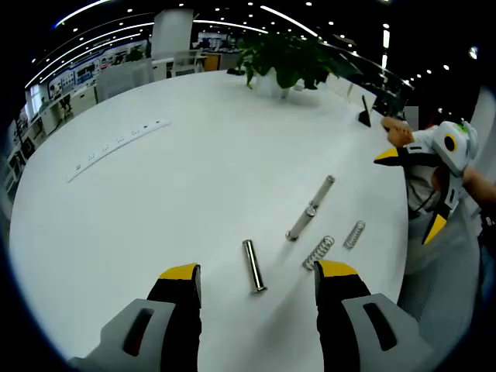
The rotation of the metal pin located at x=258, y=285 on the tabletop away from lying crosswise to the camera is 76°.
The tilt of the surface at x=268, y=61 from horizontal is 76°.
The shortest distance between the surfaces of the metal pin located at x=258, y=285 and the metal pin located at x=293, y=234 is 44 mm.
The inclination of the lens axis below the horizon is 48°.
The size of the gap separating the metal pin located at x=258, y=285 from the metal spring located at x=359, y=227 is 124 mm.
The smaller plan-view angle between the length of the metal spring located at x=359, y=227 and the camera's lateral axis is 40°.
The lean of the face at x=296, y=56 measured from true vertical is 5°.
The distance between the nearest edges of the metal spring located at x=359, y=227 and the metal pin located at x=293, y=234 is 74 mm.
